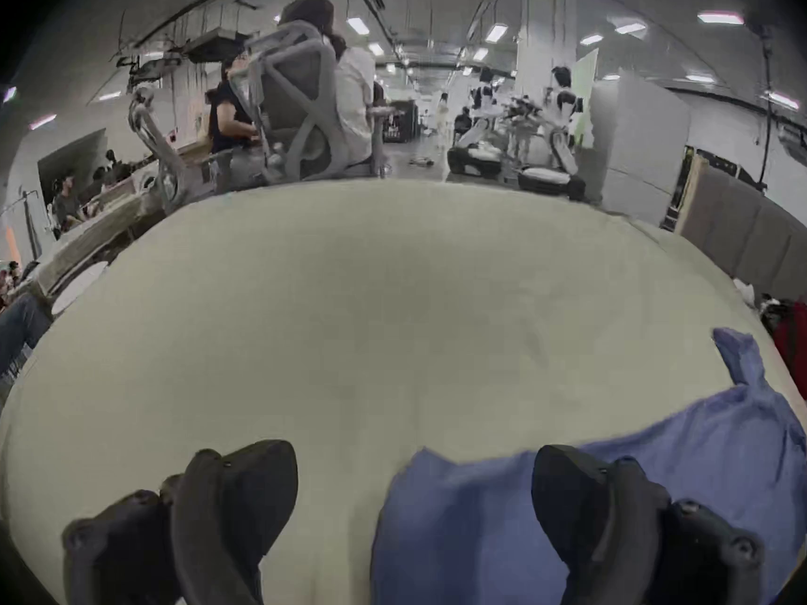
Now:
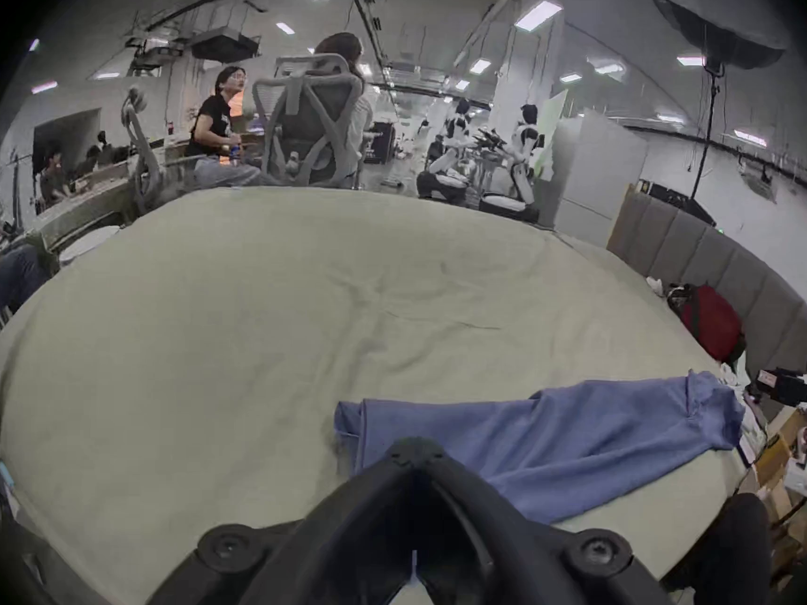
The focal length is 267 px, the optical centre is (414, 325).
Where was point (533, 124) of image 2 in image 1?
[567, 87]
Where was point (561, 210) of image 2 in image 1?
[608, 182]
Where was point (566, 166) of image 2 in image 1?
[607, 132]
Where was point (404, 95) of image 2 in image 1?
[421, 71]
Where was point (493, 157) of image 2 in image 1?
[527, 125]
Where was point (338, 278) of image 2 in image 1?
[310, 431]
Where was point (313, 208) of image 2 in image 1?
[303, 220]
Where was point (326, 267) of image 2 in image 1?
[290, 390]
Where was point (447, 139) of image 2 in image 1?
[474, 111]
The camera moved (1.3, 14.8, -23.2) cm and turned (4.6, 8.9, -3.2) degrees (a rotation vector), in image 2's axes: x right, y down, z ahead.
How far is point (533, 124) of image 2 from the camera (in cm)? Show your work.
Match in image 1: (567, 87)
Lens distortion: too large to triangulate
Depth by eye: about 228.3 cm
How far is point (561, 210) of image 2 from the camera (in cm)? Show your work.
Match in image 1: (608, 182)
Lens distortion: too large to triangulate
Depth by eye: about 279.1 cm
